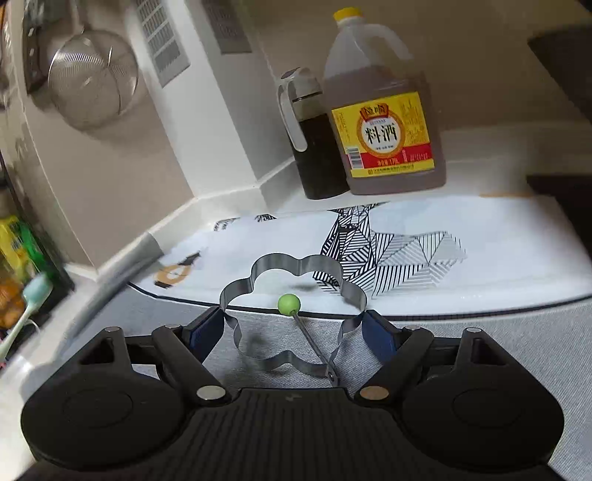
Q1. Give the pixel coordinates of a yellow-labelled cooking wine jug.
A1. [384, 122]

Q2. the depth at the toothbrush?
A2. There isn't a toothbrush in this view.

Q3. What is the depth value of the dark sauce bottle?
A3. 36.2 cm from the camera.

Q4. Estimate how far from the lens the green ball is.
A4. Somewhere near 16.6 cm.

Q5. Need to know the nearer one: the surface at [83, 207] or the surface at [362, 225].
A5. The closer one is the surface at [362, 225].

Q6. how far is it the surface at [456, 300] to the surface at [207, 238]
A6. It comes to 33.5 cm.

